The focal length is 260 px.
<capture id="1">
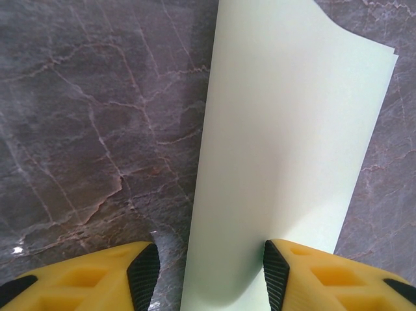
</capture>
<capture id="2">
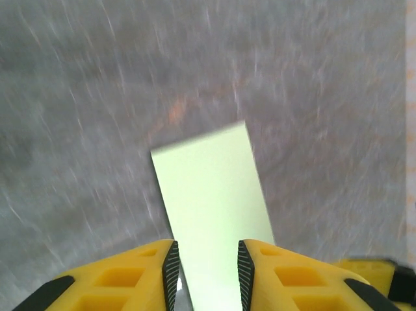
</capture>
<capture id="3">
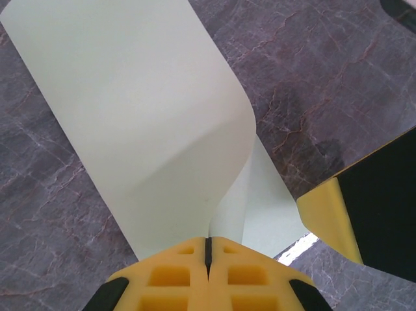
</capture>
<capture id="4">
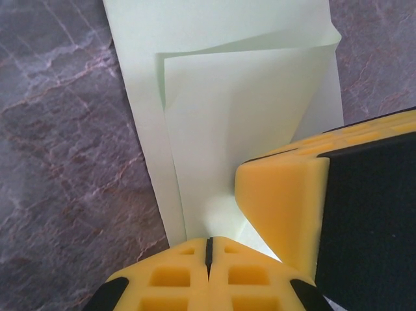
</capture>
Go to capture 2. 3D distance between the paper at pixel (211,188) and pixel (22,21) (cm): 15.2
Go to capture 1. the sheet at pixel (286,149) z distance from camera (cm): 9.7
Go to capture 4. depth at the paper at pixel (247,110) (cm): 9.6
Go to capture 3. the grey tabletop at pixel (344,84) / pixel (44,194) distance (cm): 19.6
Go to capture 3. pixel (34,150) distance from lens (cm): 13.5
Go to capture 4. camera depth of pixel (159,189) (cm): 8.5
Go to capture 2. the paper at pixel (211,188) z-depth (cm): 20.1
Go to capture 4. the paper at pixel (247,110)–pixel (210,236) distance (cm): 4.9
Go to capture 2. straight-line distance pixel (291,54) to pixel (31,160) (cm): 24.9
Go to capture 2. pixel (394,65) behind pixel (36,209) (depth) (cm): 34.3
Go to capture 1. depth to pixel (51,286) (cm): 6.0
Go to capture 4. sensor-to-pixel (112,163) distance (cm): 7.7
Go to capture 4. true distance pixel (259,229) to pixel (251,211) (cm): 0.6
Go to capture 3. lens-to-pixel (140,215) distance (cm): 14.0
